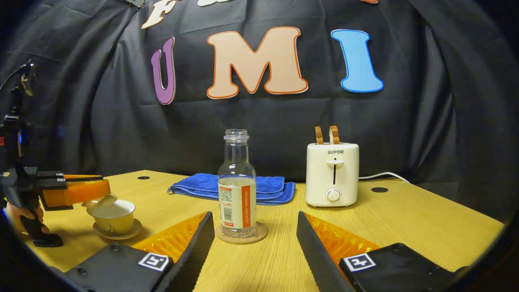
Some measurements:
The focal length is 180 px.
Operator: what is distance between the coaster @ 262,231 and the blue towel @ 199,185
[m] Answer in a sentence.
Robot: The actual distance between the coaster @ 262,231 and the blue towel @ 199,185 is close to 0.324 meters.
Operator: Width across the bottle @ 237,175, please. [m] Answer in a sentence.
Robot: The width of the bottle @ 237,175 is 0.054 meters.
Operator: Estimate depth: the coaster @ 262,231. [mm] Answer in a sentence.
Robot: The estimated depth of the coaster @ 262,231 from the camera is 281 millimeters.
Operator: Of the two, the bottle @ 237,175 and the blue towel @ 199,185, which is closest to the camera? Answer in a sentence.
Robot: Comparing the bottle @ 237,175 and the blue towel @ 199,185, the smaller distance from the camera belongs to the bottle.
